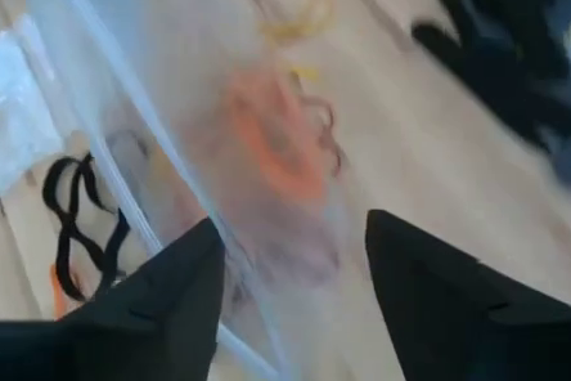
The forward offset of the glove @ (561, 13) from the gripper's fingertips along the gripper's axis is 0.205m.
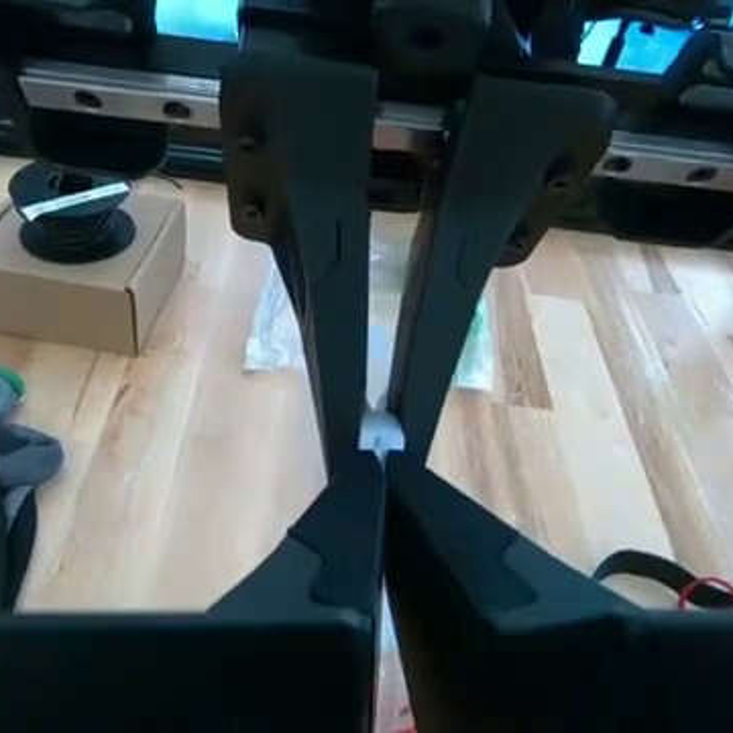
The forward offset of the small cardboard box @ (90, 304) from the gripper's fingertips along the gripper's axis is 0.273m.
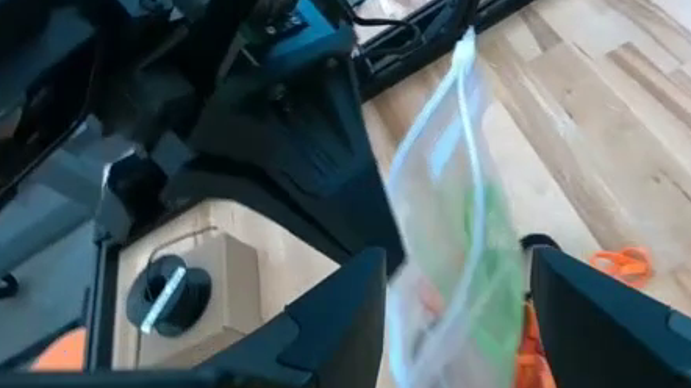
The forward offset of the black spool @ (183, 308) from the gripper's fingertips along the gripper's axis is 0.284m.
